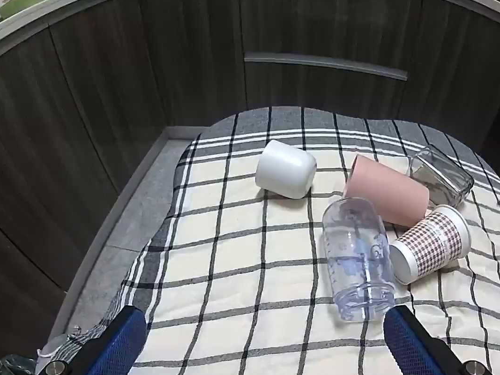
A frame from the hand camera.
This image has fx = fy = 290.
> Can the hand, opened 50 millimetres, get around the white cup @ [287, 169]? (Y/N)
N.
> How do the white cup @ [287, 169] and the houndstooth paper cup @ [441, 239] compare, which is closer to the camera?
houndstooth paper cup
